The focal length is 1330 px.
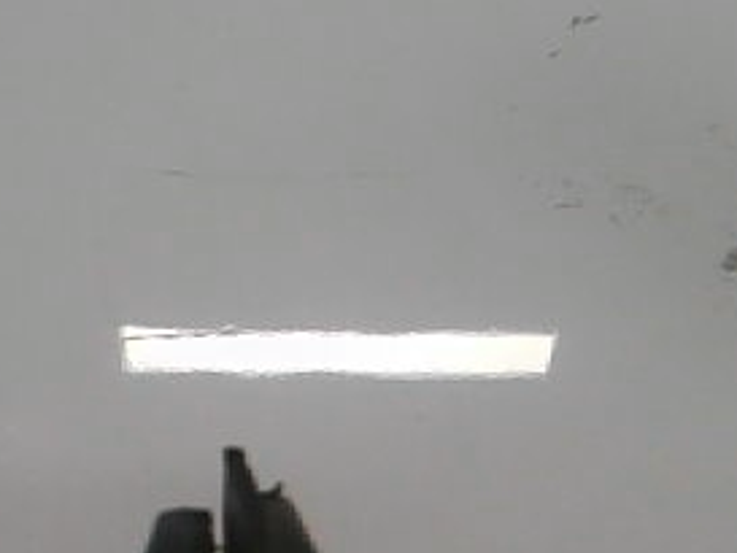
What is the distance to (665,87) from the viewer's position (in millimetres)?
422

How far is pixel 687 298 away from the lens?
415 mm

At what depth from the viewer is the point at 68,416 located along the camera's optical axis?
39.5cm

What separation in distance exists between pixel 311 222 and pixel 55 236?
7.9 cm

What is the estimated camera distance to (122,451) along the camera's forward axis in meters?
0.395

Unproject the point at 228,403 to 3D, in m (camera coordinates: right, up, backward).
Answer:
(-0.042, -0.038, -0.399)

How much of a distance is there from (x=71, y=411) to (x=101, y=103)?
0.314ft

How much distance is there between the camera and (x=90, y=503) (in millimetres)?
393

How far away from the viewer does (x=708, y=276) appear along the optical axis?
416mm

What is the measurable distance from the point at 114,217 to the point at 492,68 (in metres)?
0.126

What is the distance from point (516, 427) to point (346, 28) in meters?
0.133

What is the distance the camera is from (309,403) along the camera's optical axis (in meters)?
0.401

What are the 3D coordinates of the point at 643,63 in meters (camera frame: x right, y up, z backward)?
(0.084, 0.066, -0.422)

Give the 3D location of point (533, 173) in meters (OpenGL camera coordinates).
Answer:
(0.050, 0.031, -0.415)

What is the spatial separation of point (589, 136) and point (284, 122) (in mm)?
93

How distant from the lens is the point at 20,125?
404 mm

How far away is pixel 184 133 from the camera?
407mm

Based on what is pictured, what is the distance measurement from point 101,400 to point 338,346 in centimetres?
7.4
